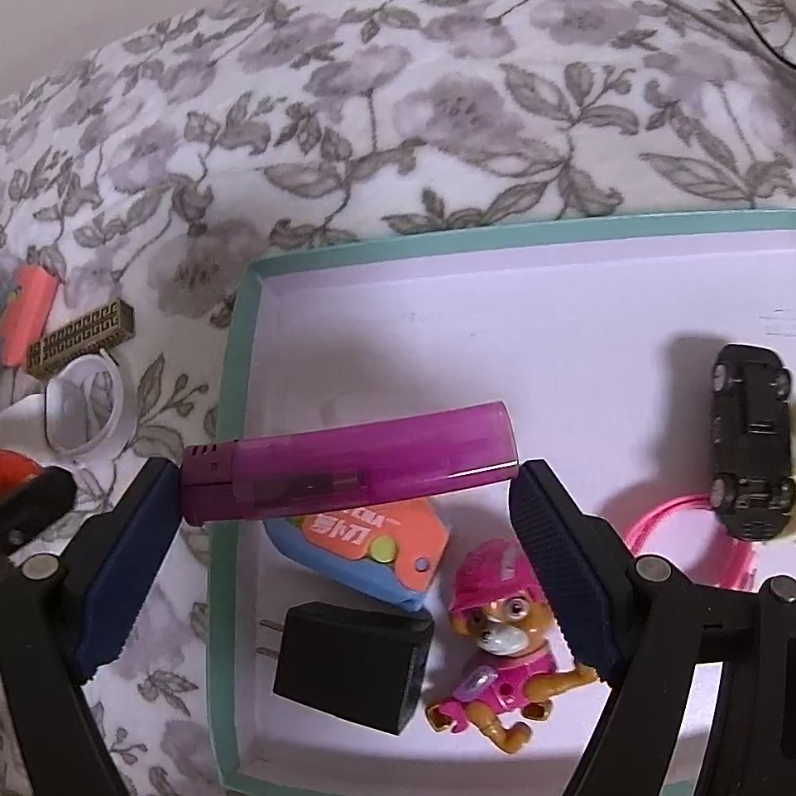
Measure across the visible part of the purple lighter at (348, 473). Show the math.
Actual size ≈ 1.8 cm
Opposite edges: (341, 427), (353, 506)
Apparent size = √((353 - 341)² + (506 - 427)²) = 80 px
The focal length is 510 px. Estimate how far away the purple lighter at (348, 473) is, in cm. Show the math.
Distance from the camera = focal length · actual size / apparent size = 510 · 1.8 / 80 = 11.5 cm
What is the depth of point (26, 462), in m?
0.173
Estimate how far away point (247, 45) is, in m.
0.344
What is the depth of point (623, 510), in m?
0.164
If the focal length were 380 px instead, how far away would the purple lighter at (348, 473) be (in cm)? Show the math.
Distance from the camera = focal length · actual size / apparent size = 380 · 1.8 / 80 = 8.6 cm
